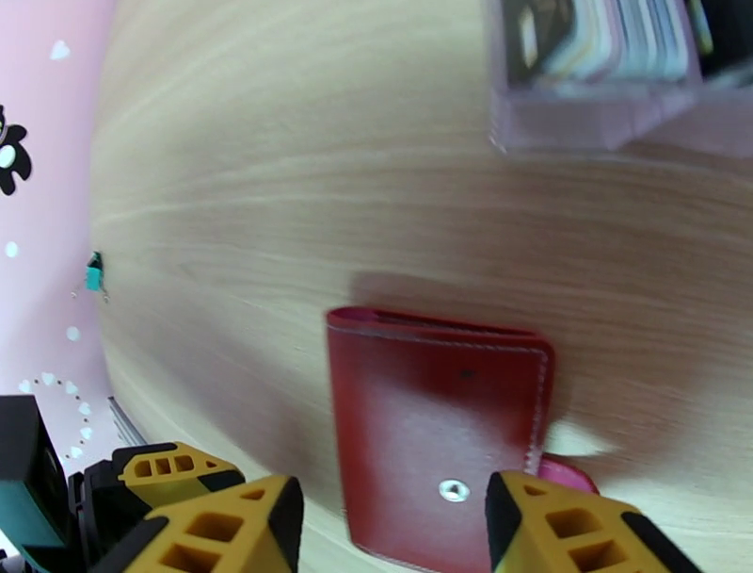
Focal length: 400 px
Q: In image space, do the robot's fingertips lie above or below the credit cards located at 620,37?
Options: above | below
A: below
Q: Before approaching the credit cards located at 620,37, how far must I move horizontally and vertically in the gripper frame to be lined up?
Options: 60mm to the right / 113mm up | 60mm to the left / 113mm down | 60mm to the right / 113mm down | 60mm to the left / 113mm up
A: 60mm to the right / 113mm up
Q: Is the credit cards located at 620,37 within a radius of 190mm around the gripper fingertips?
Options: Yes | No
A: Yes
